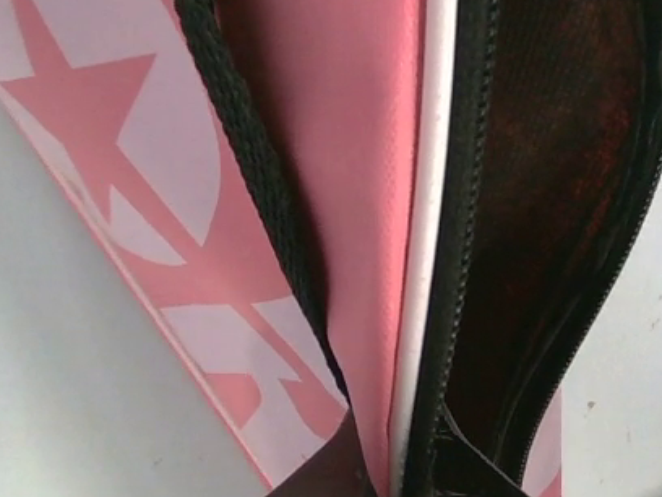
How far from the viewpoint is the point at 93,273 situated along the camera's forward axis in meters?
0.239

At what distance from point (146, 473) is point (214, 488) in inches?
1.09

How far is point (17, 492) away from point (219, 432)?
74 millimetres

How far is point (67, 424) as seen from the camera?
24.0 cm

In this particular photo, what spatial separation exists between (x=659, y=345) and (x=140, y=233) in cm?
26.8

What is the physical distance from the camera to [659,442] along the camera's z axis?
329 millimetres

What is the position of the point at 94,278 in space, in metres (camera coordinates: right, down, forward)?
(-0.085, 0.012, 0.240)

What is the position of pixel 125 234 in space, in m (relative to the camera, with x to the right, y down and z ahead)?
(-0.073, -0.004, 0.237)

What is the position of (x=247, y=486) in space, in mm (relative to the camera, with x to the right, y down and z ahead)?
(-35, 100, 262)

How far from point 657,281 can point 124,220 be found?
0.263m

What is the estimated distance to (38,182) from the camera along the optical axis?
23.2cm

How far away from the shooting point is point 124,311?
0.243 meters

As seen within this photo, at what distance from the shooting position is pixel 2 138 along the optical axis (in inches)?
8.99

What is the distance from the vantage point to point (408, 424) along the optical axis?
0.273ft

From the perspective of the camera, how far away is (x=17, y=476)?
236 millimetres

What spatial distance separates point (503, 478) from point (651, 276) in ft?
0.906

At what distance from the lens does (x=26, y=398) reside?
23.6 centimetres
